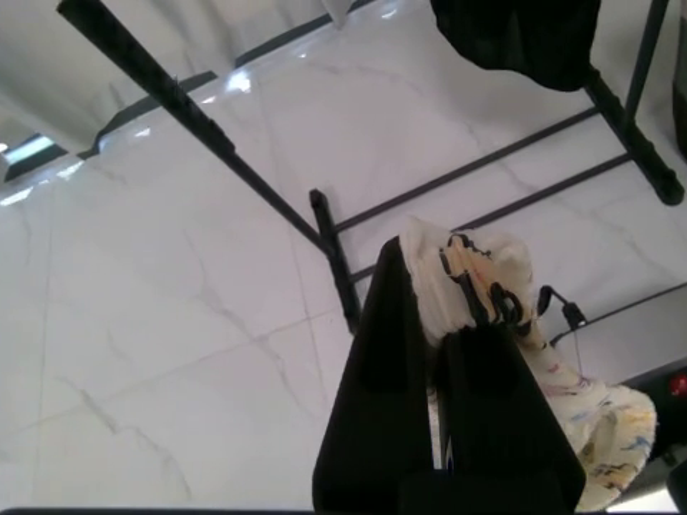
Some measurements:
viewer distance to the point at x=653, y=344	59.5 centimeters
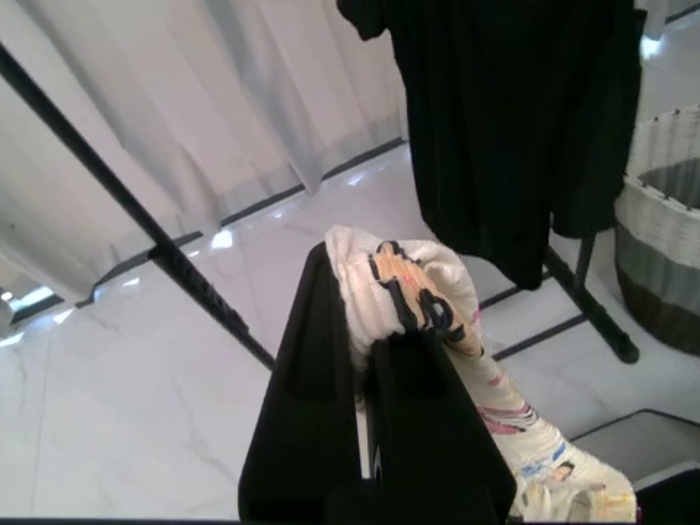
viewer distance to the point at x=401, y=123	160.8 centimeters
